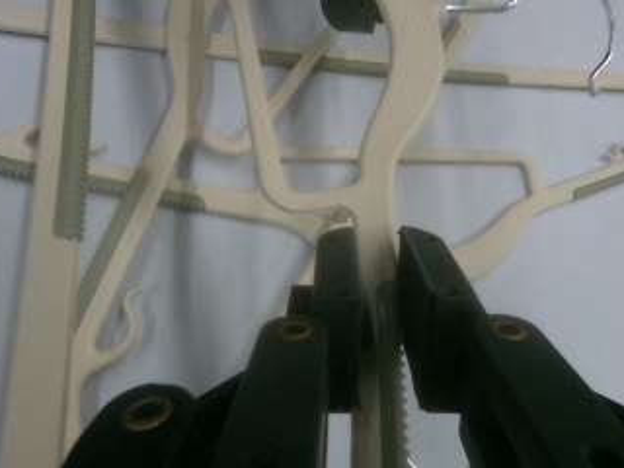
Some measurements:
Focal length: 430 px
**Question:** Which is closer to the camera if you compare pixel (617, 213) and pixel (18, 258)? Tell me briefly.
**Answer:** Pixel (18, 258), it seems.

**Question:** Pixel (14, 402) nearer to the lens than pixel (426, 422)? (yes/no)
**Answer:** Yes.

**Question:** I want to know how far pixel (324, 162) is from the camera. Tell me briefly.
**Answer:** About 7.9 inches.

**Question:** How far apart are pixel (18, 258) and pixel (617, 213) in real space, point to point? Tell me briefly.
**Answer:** Approximately 12.0 inches.

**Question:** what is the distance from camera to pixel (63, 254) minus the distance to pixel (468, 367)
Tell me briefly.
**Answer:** 3.4 inches more distance.

